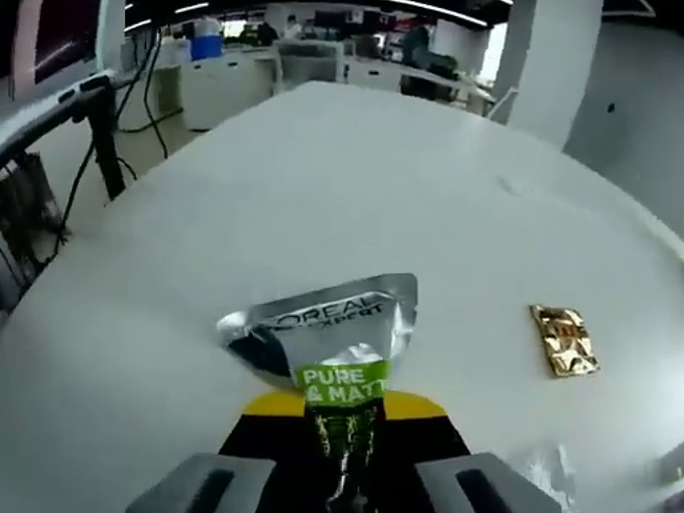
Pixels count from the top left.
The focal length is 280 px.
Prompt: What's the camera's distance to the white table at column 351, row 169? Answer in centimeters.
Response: approx. 30.4 cm

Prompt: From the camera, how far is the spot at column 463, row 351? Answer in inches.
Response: approx. 6.0 in

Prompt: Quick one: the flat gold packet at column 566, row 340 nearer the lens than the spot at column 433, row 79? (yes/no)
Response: yes

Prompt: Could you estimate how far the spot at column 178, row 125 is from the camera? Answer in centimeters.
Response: approx. 232.3 cm

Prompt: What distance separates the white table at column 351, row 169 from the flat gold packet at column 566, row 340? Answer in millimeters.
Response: approx. 270 mm

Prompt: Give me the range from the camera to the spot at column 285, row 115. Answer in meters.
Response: approx. 0.452 m

